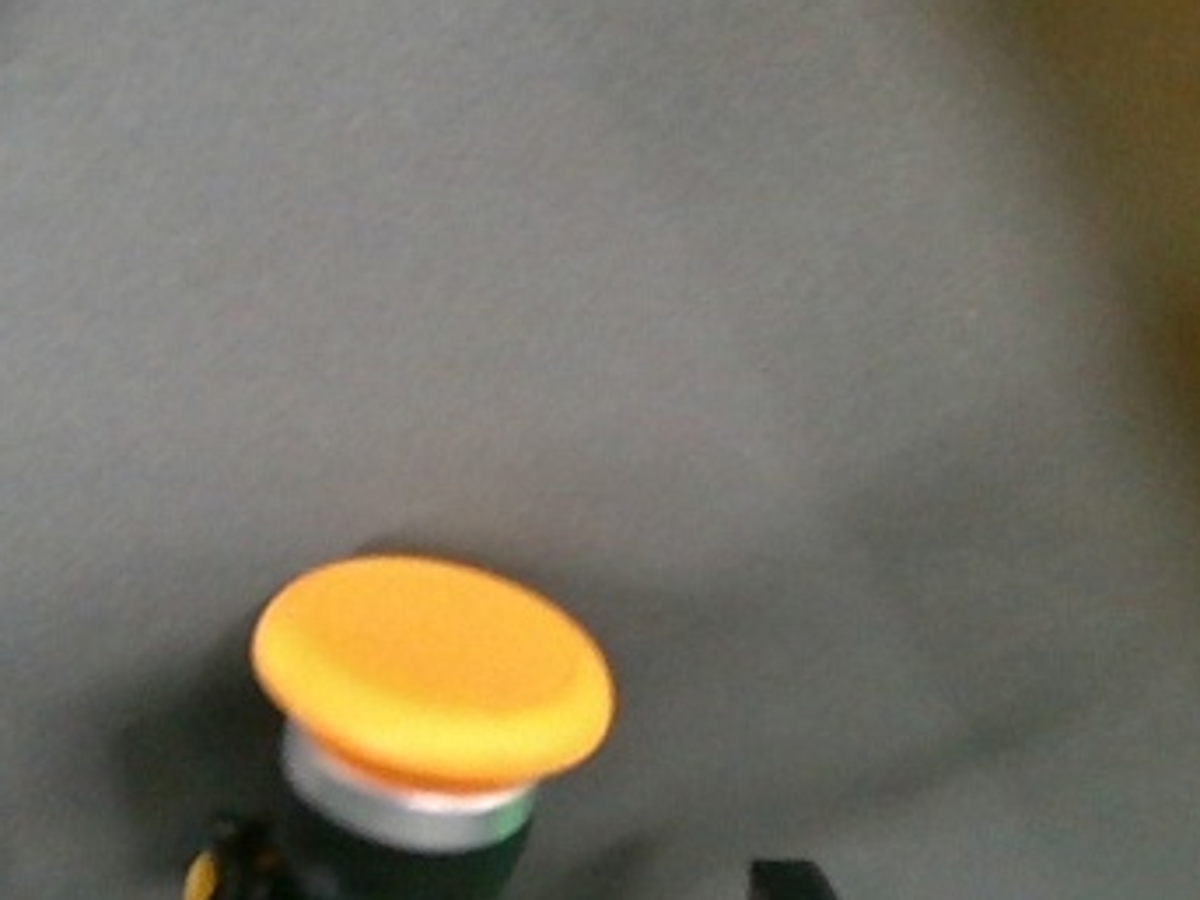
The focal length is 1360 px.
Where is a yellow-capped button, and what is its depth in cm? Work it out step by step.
Location: (435, 674)
Opposite edges: (257, 674), (606, 674)
Size in pixels = 606 - 257 = 349 px
Actual size: about 3.9 cm
Depth = focal length * actual size / size in pixels = 1360 * 3.9 / 349 = 15.2 cm
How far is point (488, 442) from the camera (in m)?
0.161
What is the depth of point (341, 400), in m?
0.158
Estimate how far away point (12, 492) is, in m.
0.159
